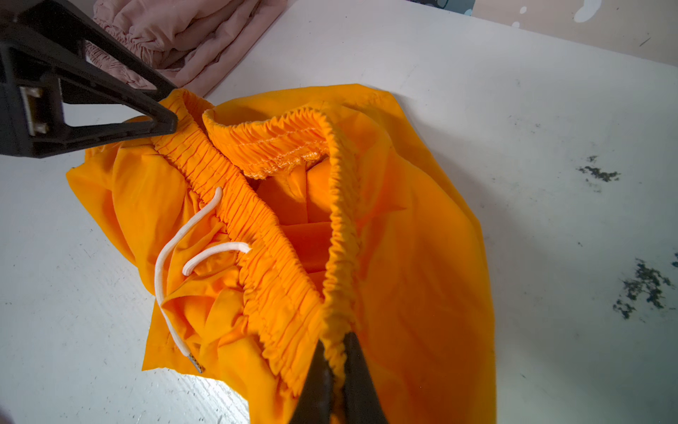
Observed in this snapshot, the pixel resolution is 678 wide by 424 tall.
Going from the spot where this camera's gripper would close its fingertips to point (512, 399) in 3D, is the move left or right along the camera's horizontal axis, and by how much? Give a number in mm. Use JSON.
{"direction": "right", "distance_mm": 127}

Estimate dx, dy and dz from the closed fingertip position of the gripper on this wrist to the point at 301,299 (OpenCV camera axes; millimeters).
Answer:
(-18, -6, 28)

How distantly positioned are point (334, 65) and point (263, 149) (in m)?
0.201

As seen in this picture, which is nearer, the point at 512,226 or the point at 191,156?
the point at 191,156

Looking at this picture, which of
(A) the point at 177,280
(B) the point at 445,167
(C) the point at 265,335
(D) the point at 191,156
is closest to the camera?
(C) the point at 265,335

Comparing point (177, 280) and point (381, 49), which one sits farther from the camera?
point (381, 49)

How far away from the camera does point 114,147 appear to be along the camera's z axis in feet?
0.632

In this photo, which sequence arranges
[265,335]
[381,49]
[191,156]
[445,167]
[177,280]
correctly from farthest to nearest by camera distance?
[381,49] > [445,167] > [191,156] > [177,280] > [265,335]

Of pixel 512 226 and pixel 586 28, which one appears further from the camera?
pixel 586 28

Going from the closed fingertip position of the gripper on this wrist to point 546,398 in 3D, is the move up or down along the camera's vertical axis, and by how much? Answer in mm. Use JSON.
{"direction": "down", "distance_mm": 76}

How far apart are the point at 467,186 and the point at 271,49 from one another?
319 millimetres

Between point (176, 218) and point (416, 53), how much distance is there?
12.27 inches

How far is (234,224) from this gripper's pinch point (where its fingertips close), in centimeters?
11.3

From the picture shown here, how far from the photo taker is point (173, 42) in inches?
12.99

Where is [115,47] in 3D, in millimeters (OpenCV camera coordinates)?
(-167, -113, 179)

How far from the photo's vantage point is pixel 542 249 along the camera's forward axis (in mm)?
200

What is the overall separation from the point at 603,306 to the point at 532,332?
0.055 metres

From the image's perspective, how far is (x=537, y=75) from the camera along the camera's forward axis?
0.840 ft

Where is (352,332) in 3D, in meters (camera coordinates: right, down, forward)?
(0.006, 0.044, 0.089)

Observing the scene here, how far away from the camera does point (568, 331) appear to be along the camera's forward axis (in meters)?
0.178

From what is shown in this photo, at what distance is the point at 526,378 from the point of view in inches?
6.82

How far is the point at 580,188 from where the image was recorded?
0.691 ft

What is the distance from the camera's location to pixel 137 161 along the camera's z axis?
18.6 cm

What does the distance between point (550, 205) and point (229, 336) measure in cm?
27.2

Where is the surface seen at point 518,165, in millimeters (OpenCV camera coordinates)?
(172, -38, 227)

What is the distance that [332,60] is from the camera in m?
0.318

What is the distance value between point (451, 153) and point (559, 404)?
200mm
